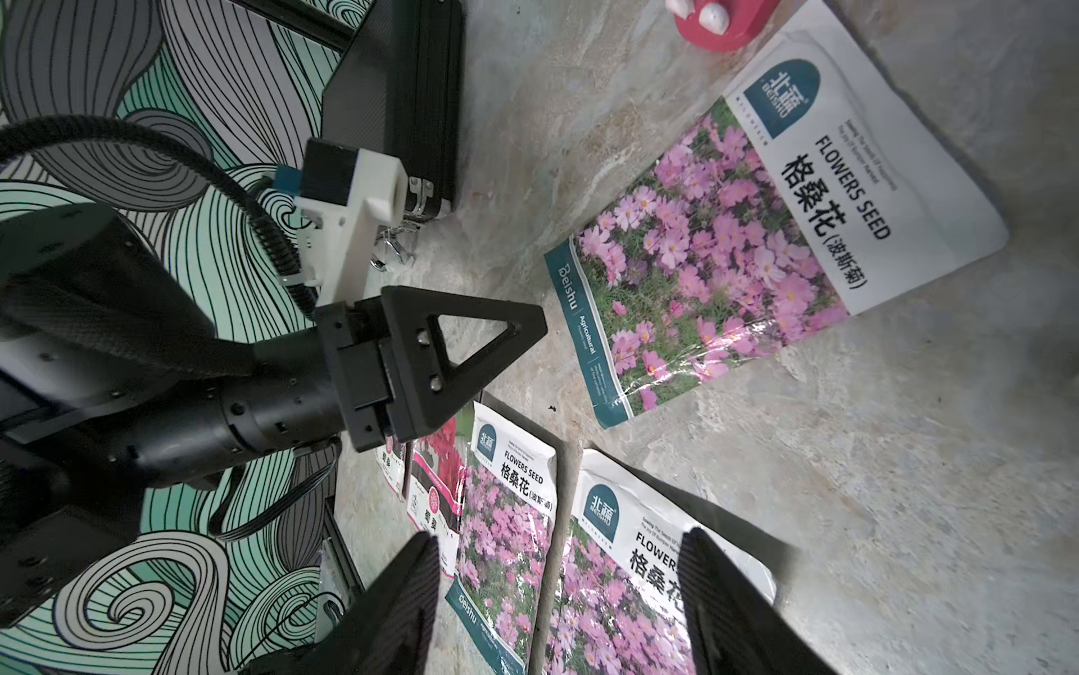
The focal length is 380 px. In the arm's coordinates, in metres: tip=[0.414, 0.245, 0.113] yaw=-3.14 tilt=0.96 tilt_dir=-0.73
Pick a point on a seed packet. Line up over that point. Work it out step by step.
Seed packet: at (492, 596)
Spot straight below the gripper: (729, 477)
Gap right in the picture ≈ -0.177 m
Gap up in the picture ≈ -0.111 m
Picture right, in the arm's axes = (cos(yaw), sin(yaw)) = (cos(-3.14), sin(-3.14)) = (-1.000, -0.002)
Picture up, in the arm's axes = (-sin(yaw), cos(yaw)) = (0.002, -1.000)
Move = gap right · picture right + gap up · picture up = -0.177 · (-1.000, -0.002) + (-0.111) · (0.002, -1.000) = (0.177, 0.111) m
Target = tip + move = (0.414, 0.245) + (0.177, 0.111) = (0.591, 0.356) m
Length of the move = √(0.177² + 0.111²) = 0.209 m
Lined up to begin with (within 0.02 m)? 0.209 ≥ 0.02, so no
